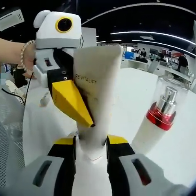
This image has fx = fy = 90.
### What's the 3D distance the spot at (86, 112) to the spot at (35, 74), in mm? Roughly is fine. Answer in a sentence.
The real-world distance between the spot at (86, 112) and the spot at (35, 74) is approximately 81 mm.

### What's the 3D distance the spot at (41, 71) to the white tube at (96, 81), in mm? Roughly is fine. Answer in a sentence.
The real-world distance between the spot at (41, 71) and the white tube at (96, 81) is approximately 67 mm.

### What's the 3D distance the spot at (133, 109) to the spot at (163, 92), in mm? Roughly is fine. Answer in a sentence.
The real-world distance between the spot at (133, 109) and the spot at (163, 92) is approximately 237 mm.

